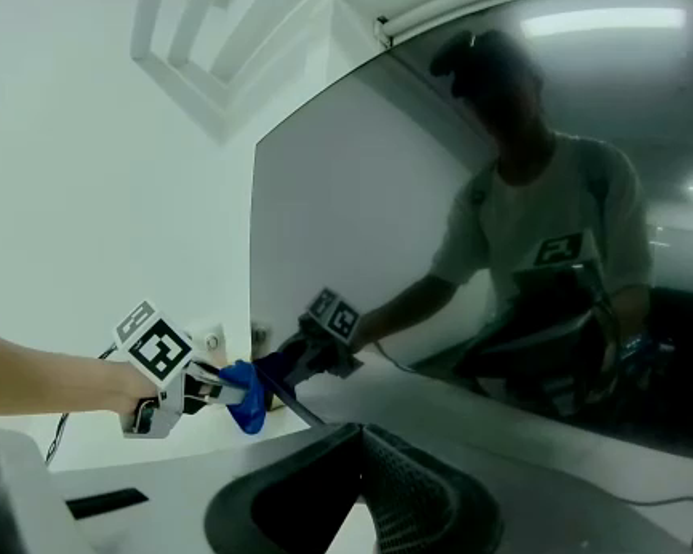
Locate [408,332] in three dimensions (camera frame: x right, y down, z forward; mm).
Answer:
(40, 35, 147)

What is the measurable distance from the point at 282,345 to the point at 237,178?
0.89 meters

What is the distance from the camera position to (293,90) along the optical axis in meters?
0.62

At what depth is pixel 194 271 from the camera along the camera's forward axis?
1.00 metres

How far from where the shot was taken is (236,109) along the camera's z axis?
962mm

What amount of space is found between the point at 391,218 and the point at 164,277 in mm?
1097

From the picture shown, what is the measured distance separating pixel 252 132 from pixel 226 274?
0.60m

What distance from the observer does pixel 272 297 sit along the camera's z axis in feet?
1.01

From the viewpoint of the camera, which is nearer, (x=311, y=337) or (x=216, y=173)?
(x=311, y=337)

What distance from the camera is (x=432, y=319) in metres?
0.14

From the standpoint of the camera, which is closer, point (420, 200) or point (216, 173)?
point (420, 200)

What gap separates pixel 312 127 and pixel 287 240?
124mm

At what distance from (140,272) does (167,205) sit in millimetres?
308

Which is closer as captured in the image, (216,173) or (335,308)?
(335,308)

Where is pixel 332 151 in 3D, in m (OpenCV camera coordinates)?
(-0.014, -0.115, 0.212)

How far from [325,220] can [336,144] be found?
68mm

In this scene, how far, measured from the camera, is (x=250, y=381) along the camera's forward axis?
32.5 centimetres

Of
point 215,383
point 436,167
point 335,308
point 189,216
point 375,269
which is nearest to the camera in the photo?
point 436,167

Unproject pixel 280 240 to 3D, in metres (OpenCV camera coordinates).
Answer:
(-0.078, -0.044, 0.286)

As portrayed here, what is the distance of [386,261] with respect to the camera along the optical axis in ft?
0.54

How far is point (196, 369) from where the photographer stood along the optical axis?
0.28 m

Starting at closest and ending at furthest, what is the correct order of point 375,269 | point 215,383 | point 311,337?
point 375,269 → point 311,337 → point 215,383

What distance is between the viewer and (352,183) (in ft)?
0.63
